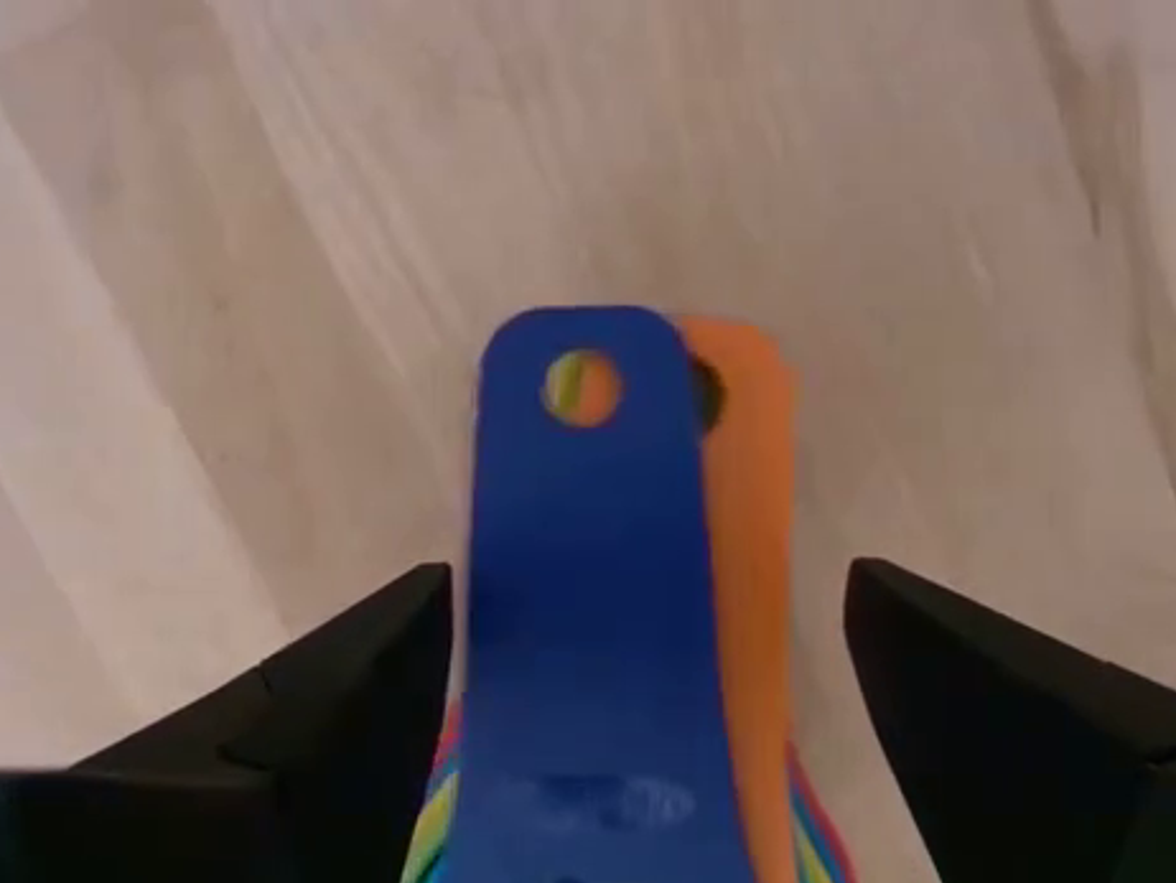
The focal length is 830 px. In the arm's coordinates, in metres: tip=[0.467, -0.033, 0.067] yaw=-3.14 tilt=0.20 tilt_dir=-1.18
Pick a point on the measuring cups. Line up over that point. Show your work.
Measuring cups: pixel (614, 634)
Spot straight below the gripper: (657, 609)
Offset right in the picture: about -0.005 m
Offset up in the picture: about 0.000 m
Picture right, in the arm's axes = (cos(yaw), sin(yaw)) = (cos(-3.14), sin(-3.14)) = (-1.000, -0.002)
Picture up, in the arm's axes = (-sin(yaw), cos(yaw)) = (0.002, -1.000)
Move = offset right * picture right + offset up * picture up = -0.005 * (-1.000, -0.002) + 0.000 * (0.002, -1.000) = (0.005, 0.000) m
Goal = tip + move = (0.467, -0.033) + (0.005, 0.000) = (0.472, -0.033) m
Length of the move = sqrt(0.005^2 + 0.000^2) = 0.005 m
Lined up already (within 0.02 m)? 0.005 < 0.02, so yes
